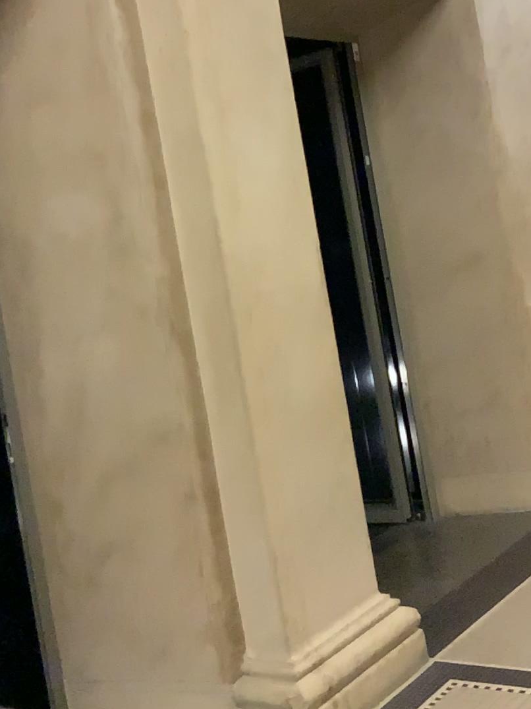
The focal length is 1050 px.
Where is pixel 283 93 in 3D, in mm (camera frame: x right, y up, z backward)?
(62, 888, -3529)

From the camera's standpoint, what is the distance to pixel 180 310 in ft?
10.8

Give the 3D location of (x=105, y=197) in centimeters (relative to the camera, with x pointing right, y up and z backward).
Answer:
(-50, 49, -329)

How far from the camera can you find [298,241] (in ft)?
11.6

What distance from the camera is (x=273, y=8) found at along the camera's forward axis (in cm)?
351

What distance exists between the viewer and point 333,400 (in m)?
3.58

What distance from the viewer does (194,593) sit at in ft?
11.1

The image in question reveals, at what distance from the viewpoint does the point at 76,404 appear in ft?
11.3

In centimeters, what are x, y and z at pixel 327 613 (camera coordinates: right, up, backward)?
(21, -84, -354)

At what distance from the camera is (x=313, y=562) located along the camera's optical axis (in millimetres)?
3488

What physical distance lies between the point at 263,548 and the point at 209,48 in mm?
1569

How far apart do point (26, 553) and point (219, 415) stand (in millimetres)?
867

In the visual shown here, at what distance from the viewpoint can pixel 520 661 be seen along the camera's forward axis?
11.5 ft

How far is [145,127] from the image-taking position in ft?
10.6
